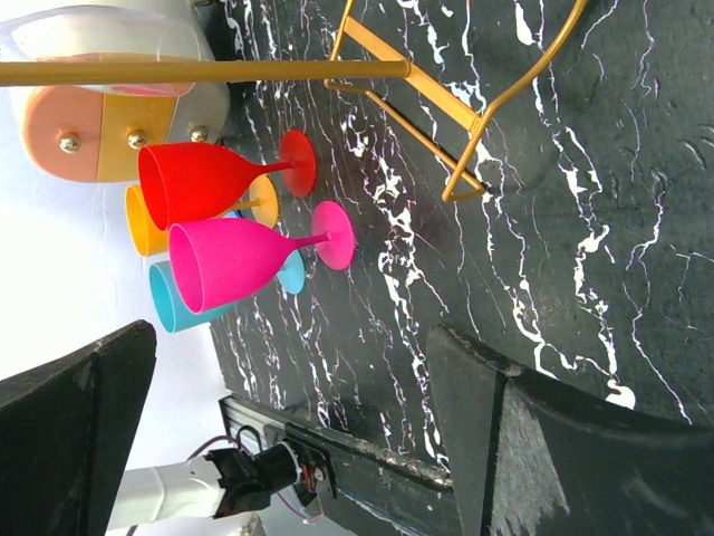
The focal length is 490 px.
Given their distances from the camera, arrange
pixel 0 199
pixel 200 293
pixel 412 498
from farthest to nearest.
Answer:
pixel 0 199
pixel 412 498
pixel 200 293

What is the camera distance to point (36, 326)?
0.784m

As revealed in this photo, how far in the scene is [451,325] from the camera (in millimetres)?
415

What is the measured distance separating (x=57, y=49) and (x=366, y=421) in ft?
1.649

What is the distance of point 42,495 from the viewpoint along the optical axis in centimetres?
8.1

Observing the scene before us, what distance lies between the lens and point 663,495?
0.057 metres

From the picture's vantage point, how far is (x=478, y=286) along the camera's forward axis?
384 mm

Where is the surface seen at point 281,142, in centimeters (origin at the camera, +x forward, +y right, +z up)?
(56.0, -8.9, 14.7)

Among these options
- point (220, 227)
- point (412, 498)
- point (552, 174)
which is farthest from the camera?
point (412, 498)

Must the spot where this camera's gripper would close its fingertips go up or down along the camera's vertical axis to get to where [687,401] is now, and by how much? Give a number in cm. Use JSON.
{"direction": "down", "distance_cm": 5.6}

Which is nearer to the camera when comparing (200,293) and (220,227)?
(220,227)

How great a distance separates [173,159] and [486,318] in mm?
303

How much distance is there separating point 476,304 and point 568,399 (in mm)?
306

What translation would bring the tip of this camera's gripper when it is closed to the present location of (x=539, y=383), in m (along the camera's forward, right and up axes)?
(-0.051, 0.056, -0.003)

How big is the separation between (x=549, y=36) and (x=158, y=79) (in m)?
0.227

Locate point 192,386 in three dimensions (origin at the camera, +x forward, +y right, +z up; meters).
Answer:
(0.935, -0.328, -0.236)

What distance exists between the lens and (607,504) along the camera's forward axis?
6.3 cm

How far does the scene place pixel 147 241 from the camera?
50.4cm

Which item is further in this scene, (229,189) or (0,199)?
(0,199)

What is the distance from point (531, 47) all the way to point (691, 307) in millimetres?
176

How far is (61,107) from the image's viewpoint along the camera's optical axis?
47.1 cm

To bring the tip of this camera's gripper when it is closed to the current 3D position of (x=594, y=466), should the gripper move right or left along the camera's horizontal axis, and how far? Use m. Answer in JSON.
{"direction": "right", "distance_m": 0.052}

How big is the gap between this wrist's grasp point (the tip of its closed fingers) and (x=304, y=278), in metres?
0.448

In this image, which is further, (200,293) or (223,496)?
(223,496)

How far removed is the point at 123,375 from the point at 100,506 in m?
0.030

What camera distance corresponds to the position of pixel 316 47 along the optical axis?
1.543 ft

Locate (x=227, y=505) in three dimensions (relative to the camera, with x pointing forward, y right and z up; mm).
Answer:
(624, -173, -315)
